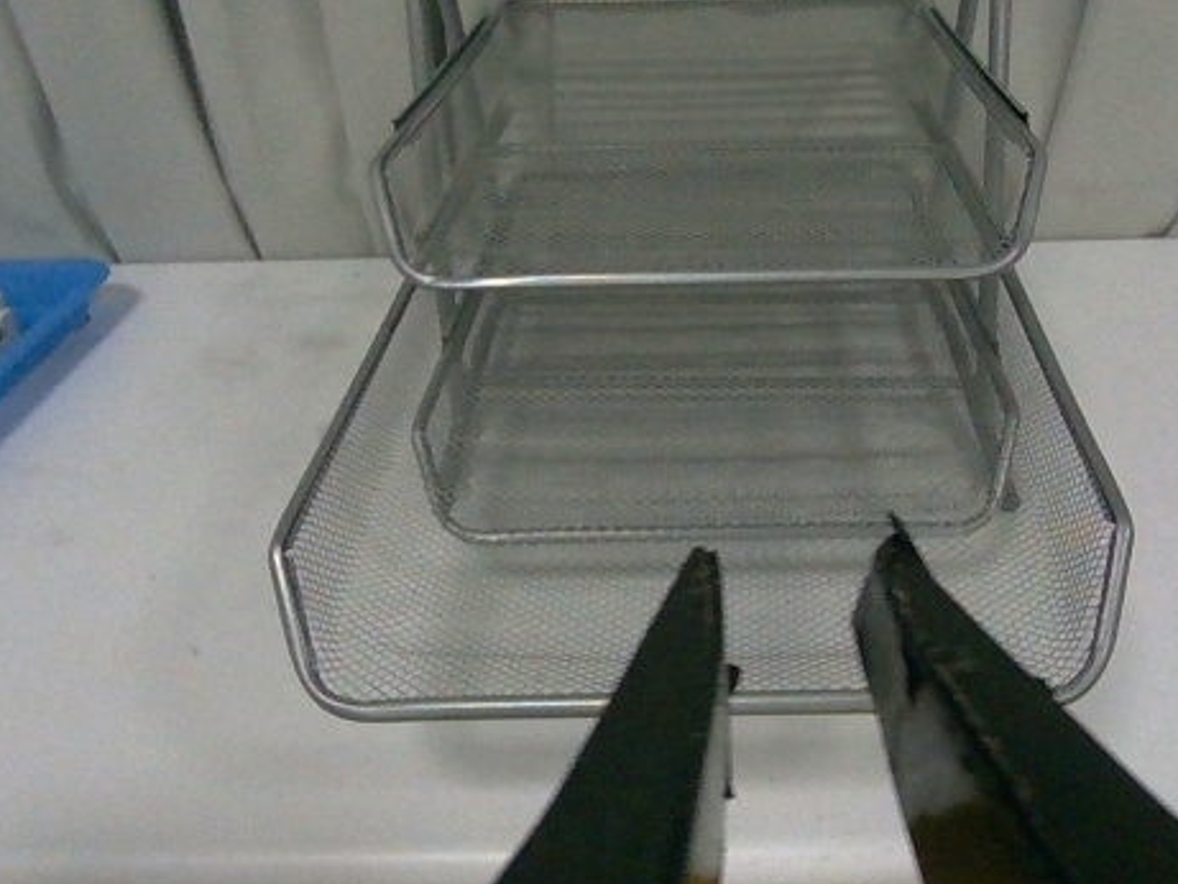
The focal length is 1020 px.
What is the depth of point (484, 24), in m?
0.585
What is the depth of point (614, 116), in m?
0.687
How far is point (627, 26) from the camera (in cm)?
65.1
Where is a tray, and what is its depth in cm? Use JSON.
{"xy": [749, 134], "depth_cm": 69.4}
